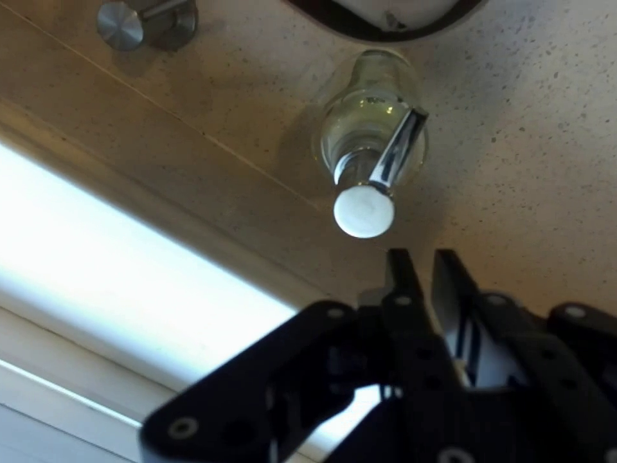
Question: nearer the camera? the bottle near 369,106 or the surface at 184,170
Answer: bottle near 369,106

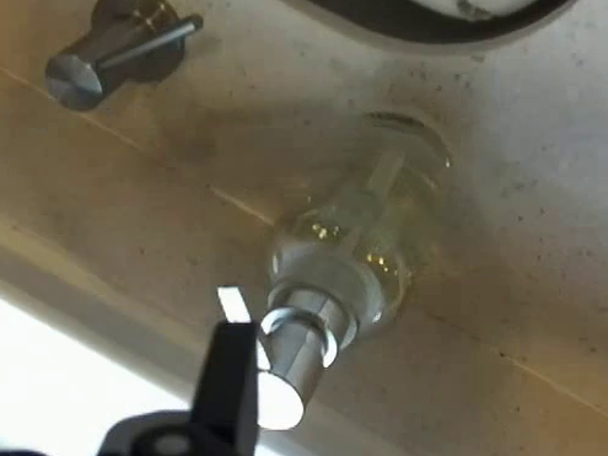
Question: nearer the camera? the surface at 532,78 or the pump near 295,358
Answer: pump near 295,358

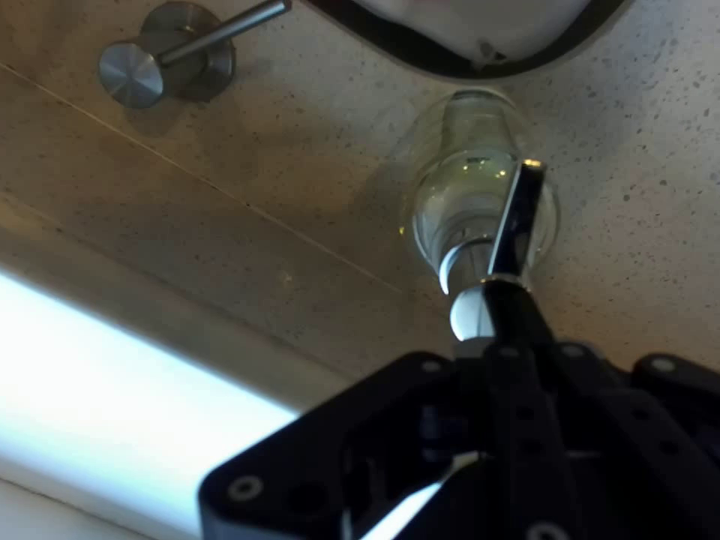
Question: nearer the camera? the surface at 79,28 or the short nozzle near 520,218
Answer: short nozzle near 520,218

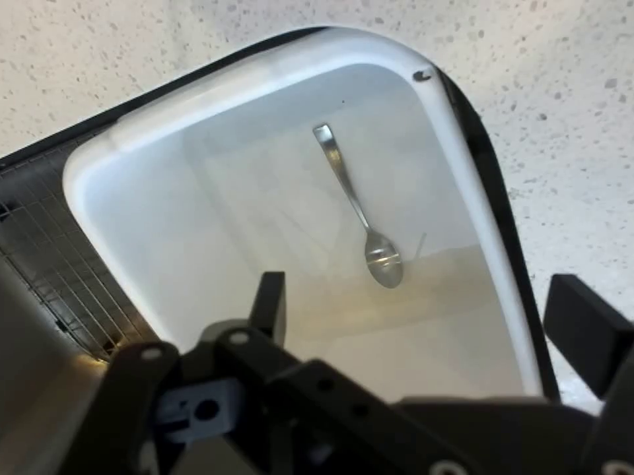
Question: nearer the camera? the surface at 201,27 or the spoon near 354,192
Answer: surface at 201,27

